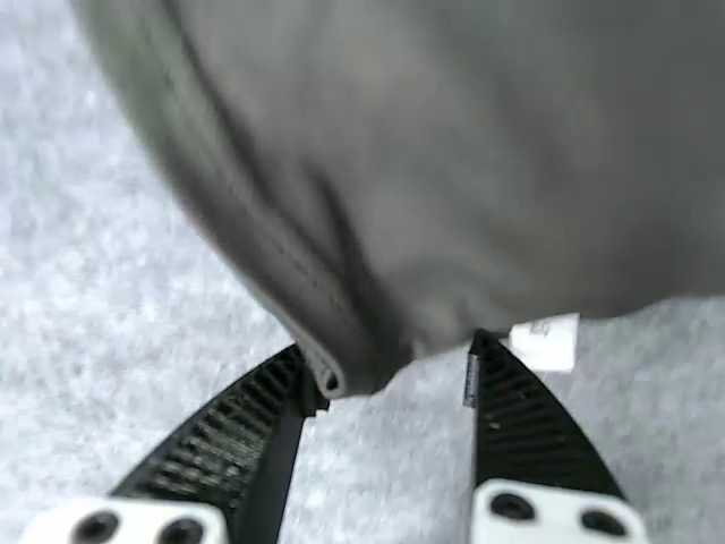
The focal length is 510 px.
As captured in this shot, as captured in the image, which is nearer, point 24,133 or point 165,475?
point 165,475

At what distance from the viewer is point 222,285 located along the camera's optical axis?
0.137 m

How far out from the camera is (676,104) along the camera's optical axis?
0.117 metres

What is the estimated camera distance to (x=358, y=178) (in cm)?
11.9

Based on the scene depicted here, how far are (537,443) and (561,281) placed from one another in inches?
2.02

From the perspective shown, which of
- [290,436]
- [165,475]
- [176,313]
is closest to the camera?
[165,475]

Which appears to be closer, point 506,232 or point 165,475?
point 165,475

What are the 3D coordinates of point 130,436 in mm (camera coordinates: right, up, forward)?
(-66, -51, 157)

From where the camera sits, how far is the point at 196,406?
0.152 m

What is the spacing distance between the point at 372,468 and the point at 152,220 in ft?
0.318

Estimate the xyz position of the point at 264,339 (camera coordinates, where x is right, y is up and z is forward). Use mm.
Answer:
(-23, -20, 143)

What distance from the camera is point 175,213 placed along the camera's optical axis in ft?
0.427

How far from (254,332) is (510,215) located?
74mm

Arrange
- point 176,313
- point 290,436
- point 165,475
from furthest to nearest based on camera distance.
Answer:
point 176,313, point 290,436, point 165,475

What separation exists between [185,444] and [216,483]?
1.2 cm

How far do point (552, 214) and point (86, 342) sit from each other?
0.419ft

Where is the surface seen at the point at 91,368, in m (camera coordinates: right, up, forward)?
(-0.073, -0.029, 0.148)

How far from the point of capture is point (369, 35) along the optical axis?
0.112 m

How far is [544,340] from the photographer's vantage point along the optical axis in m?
0.135

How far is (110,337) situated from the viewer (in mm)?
144

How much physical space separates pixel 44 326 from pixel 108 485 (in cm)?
5.8

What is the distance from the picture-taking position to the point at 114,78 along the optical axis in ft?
0.368

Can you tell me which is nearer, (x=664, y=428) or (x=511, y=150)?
(x=511, y=150)
